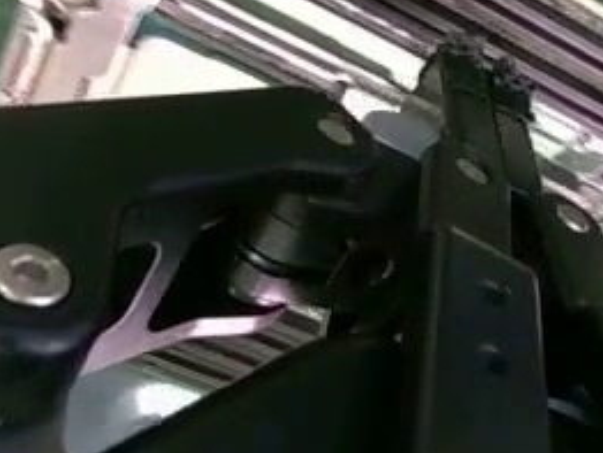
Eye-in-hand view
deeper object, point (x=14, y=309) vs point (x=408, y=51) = point (x=408, y=51)
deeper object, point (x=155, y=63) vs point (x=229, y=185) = point (x=155, y=63)
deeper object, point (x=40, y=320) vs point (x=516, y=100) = point (x=516, y=100)
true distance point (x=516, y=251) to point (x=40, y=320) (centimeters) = 6.4
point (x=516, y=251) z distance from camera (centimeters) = 11.5
